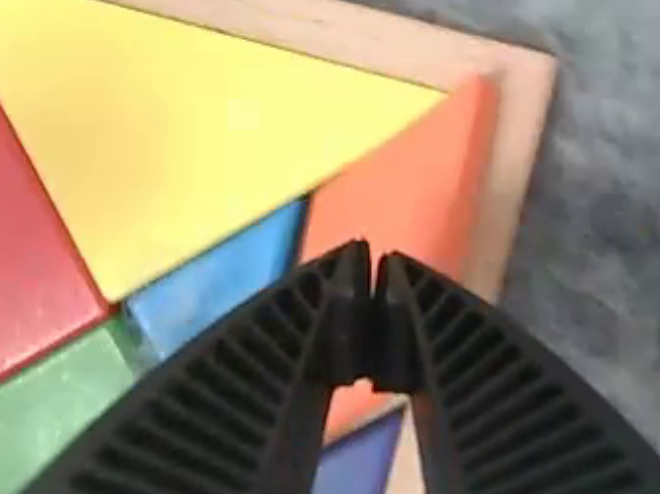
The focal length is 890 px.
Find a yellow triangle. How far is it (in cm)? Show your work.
Location: (168, 131)
Opposite edges: (112, 300), (185, 25)
Span in pixels = √((185 - 112)² + (300 - 25)²) = 285 px
True span ≈ 4.8 cm
Distance from the camera = focal length × true span / span in pixels = 890 × 4.8 / 285 = 15.0 cm
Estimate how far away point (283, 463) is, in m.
0.094
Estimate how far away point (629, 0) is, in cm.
15.6
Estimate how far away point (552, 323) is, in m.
0.155
